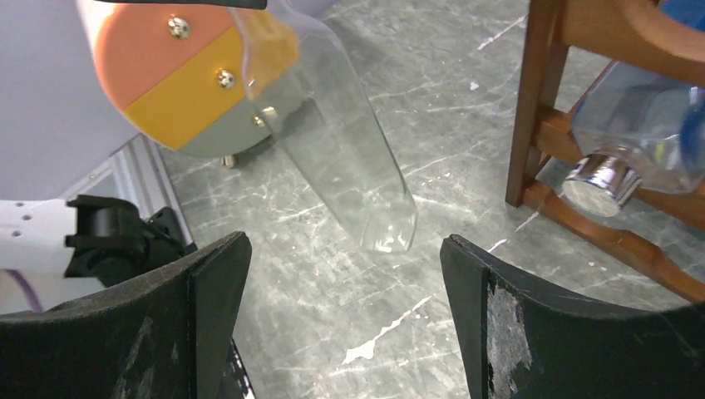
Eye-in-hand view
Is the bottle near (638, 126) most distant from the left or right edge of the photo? left
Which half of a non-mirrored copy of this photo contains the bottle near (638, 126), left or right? right
